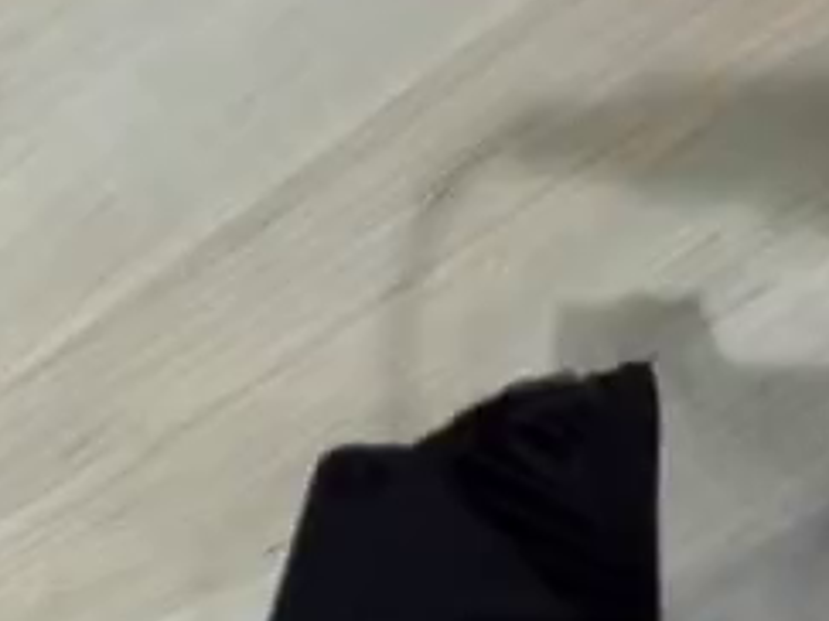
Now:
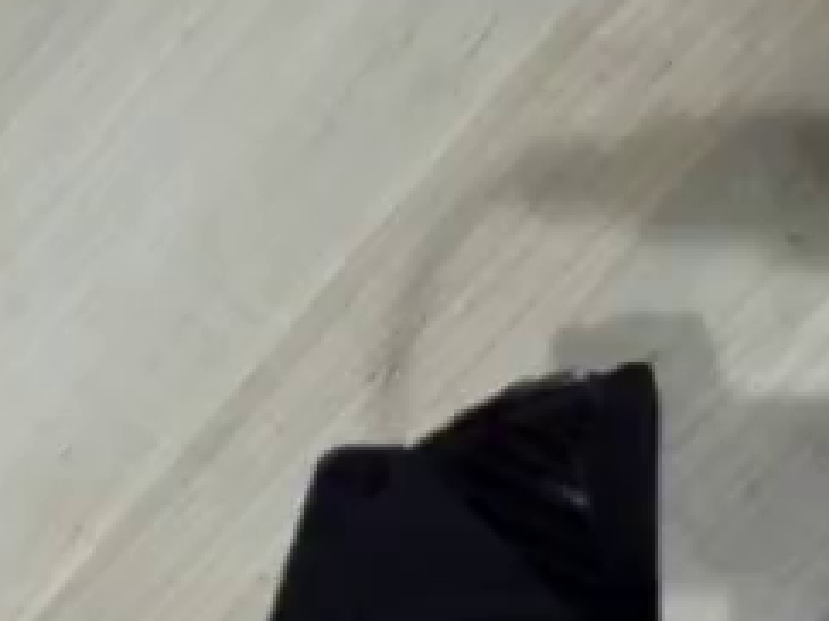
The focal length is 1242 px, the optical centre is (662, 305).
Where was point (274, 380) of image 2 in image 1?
[323, 179]
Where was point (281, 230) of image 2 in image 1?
[361, 33]
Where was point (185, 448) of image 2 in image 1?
[221, 226]
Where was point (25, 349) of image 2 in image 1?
[82, 94]
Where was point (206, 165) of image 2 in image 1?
out of view
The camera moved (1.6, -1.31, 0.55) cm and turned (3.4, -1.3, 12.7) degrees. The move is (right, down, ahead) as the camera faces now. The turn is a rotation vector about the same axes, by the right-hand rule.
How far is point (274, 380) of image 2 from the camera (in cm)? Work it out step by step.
Match in image 1: (323, 179)
Lens distortion: small
With the camera's turn undone = (323, 179) rotated by (-3.4, 1.3, -12.7) degrees = (343, 327)
Parallax in x = 343 − 274 = 69 px
Pixels from centre = 343 − 662 = -319 px
Depth = (focal length × move right − pixels from centre × move ahead) ÷ parallax = (1242 × 1.6 − (-319) × 0.55) ÷ 69 = (1987.2 − (-175.45)) ÷ 69 = 2162.65 ÷ 69 = 31.3 cm
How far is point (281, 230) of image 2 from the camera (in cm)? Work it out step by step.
Match in image 1: (361, 33)
Lens distortion: small
With the camera's turn undone = (361, 33) rotated by (-3.4, 1.3, -12.7) degrees = (350, 178)
Parallax in x = 350 − 281 = 69 px
Pixels from centre = 350 − 662 = -312 px
Depth = (focal length × move right − pixels from centre × move ahead) ÷ parallax = (1242 × 1.6 − (-312) × 0.55) ÷ 69 = (1987.2 − (-171.6)) ÷ 69 = 2158.8 ÷ 69 = 31.3 cm
